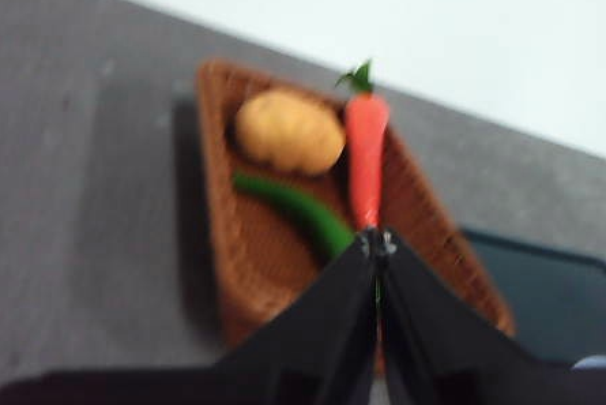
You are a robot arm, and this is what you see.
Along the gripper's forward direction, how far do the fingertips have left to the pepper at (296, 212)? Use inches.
11.2 in
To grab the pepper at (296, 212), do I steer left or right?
Left
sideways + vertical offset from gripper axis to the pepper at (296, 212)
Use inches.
Left by 2.3 in / down by 5.8 in
